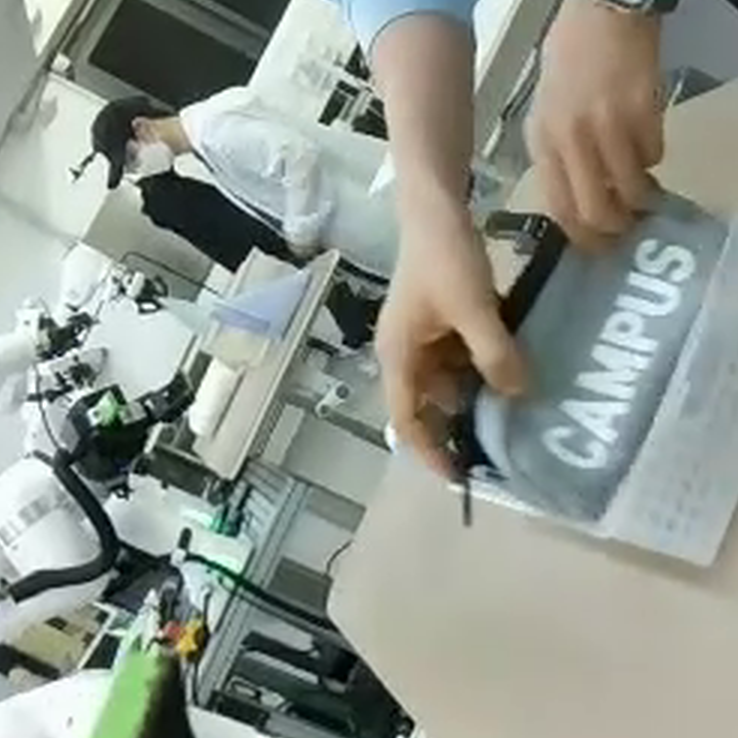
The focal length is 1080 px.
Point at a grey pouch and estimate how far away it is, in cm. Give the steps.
Position in the image: (658, 340)
Endpoints: (580, 526), (693, 204)
Size in the image = √((693 - 580)² + (526 - 204)²) = 341 px
Actual size ≈ 19.8 cm
Distance from the camera = focal length · actual size / size in the image = 1080 · 19.8 / 341 = 62.7 cm
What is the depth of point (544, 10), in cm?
203.4
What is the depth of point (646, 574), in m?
0.649
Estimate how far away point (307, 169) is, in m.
2.661
